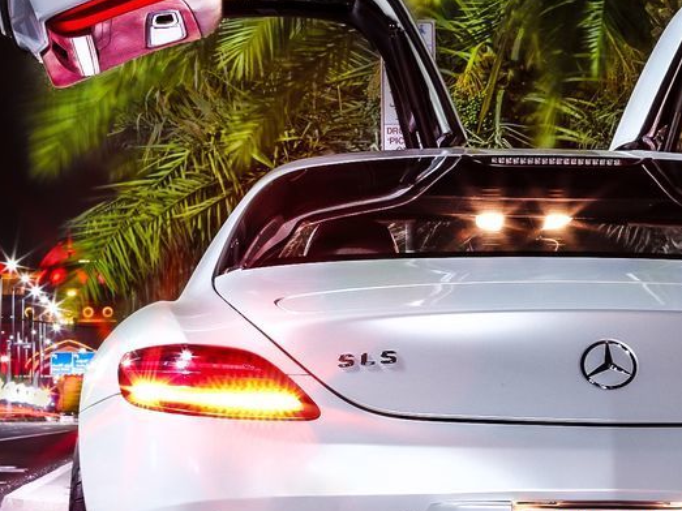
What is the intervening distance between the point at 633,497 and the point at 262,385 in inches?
32.3

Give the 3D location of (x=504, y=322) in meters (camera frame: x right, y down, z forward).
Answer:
(0.35, 0.14, 4.28)

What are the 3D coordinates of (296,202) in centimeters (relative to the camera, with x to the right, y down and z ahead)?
(-13, -15, 570)

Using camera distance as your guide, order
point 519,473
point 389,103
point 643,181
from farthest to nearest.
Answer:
point 389,103
point 643,181
point 519,473

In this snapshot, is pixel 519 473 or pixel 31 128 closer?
pixel 519 473

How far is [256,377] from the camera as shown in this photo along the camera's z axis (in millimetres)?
4282

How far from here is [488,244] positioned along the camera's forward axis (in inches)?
221

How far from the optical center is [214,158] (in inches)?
612

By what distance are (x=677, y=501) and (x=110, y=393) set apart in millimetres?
1316

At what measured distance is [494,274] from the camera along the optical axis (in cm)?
447

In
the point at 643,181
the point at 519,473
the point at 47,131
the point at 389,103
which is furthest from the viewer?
the point at 47,131

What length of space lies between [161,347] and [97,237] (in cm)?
1144

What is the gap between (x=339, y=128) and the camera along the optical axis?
54.6 feet

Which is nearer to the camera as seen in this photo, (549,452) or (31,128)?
(549,452)

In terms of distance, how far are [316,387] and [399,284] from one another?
0.35 m

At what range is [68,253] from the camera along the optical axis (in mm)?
16515

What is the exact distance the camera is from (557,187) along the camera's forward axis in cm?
543

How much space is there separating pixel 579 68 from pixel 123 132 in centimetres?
585

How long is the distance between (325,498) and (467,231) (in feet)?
5.44

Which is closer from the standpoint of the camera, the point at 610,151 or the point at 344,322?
the point at 344,322

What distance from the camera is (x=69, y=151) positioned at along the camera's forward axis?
47.0 feet

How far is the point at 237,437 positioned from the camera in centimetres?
422

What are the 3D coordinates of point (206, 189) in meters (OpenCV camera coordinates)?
(-1.11, -0.54, 16.39)
